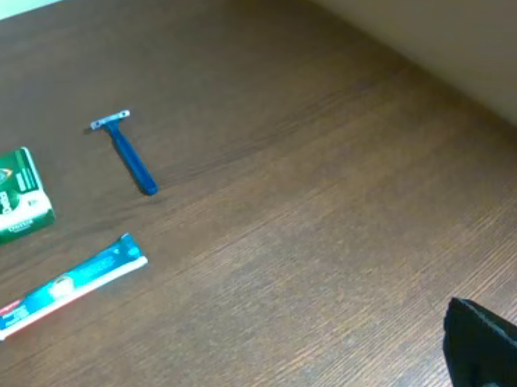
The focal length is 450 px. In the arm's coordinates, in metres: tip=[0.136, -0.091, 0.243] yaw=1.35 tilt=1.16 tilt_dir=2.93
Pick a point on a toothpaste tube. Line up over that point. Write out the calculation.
Toothpaste tube: pixel (66, 287)
Where the gripper would land: below the picture
Gap right in the picture ≈ -0.117 m
Gap up in the picture ≈ 0.127 m
Picture right, in the arm's axes = (cos(yaw), sin(yaw)) = (cos(1.35), sin(1.35)) = (0.219, 0.976)
Picture up, in the arm's axes = (-sin(yaw), cos(yaw)) = (-0.976, 0.219)
Move = gap right × picture right + gap up × picture up = -0.117 × (0.219, 0.976) + 0.127 × (-0.976, 0.219) = (-0.150, -0.086) m
New position = tip + move = (0.136, -0.091) + (-0.150, -0.086) = (-0.014, -0.177) m
Distance to move = √((-0.150)² + (-0.086)²) = 0.173 m
Lined up already (within 0.02 m)? 0.173 ≥ 0.02, so no
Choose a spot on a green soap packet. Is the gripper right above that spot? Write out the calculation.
Green soap packet: pixel (13, 195)
Where the gripper would land: below the picture
Gap right in the picture ≈ -0.180 m
Gap up in the picture ≈ 0.211 m
Picture right, in the arm's axes = (cos(yaw), sin(yaw)) = (cos(1.35), sin(1.35)) = (0.219, 0.976)
Picture up, in the arm's axes = (-sin(yaw), cos(yaw)) = (-0.976, 0.219)
Move = gap right × picture right + gap up × picture up = -0.180 × (0.219, 0.976) + 0.211 × (-0.976, 0.219) = (-0.245, -0.129) m
New position = tip + move = (0.136, -0.091) + (-0.245, -0.129) = (-0.109, -0.220) m
Distance to move = √((-0.245)² + (-0.129)²) = 0.277 m
Lined up (within 0.02 m)? 0.277 ≥ 0.02, so no
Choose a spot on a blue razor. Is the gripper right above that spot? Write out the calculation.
Blue razor: pixel (128, 152)
Where the gripper would land: below the picture
Gap right in the picture ≈ -0.086 m
Gap up in the picture ≈ 0.283 m
Picture right, in the arm's axes = (cos(yaw), sin(yaw)) = (cos(1.35), sin(1.35)) = (0.219, 0.976)
Picture up, in the arm's axes = (-sin(yaw), cos(yaw)) = (-0.976, 0.219)
Move = gap right × picture right + gap up × picture up = -0.086 × (0.219, 0.976) + 0.283 × (-0.976, 0.219) = (-0.295, -0.022) m
New position = tip + move = (0.136, -0.091) + (-0.295, -0.022) = (-0.159, -0.113) m
Distance to move = √((-0.295)² + (-0.022)²) = 0.296 m
Lined up (within 0.02 m)? 0.296 ≥ 0.02, so no
